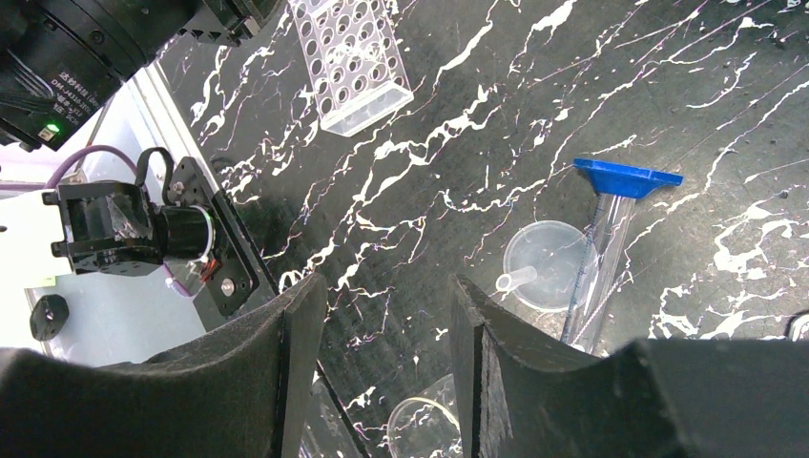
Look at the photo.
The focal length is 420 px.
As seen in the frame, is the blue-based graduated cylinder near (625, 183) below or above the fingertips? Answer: above
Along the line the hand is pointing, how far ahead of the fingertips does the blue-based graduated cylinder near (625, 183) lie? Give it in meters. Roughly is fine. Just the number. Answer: 0.08
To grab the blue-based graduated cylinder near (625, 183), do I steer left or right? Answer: right
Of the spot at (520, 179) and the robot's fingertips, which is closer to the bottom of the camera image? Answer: the robot's fingertips
